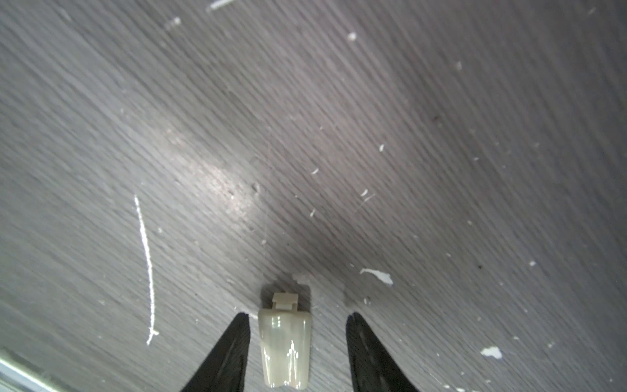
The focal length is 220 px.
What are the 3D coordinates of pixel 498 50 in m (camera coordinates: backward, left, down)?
(-0.072, -0.065, -0.045)

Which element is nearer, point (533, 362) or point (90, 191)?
point (90, 191)

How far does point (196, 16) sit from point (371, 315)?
134mm

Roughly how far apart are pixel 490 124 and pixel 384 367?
8.5cm

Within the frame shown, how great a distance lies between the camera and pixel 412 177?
8.5cm

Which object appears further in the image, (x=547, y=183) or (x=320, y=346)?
(x=320, y=346)

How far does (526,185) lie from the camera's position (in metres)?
0.085

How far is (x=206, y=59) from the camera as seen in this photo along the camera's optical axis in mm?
75

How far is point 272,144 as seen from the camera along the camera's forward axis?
0.083 metres

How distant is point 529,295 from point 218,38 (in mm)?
164

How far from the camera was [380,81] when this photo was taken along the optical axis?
0.075 m

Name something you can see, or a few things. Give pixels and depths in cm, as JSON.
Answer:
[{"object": "cover", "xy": [285, 342], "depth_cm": 9.8}]

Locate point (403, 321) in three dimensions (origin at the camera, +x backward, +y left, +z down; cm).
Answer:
(-10.7, -5.1, 5.6)

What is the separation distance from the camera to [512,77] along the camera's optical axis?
74mm

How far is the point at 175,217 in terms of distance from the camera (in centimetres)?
9.4

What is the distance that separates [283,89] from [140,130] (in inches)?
2.19

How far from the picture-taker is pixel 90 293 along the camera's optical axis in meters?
0.108
